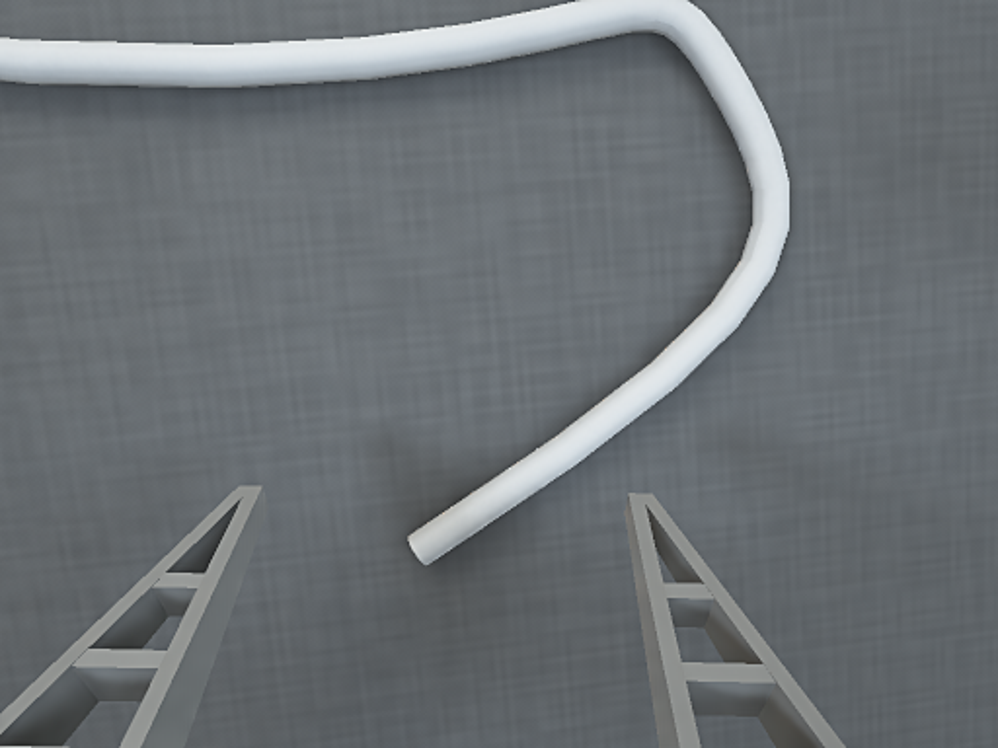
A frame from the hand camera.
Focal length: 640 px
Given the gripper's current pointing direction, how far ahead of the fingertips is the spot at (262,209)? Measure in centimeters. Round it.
4 cm from the fingertips.
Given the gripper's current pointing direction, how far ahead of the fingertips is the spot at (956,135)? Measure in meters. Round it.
0.07 m ahead.
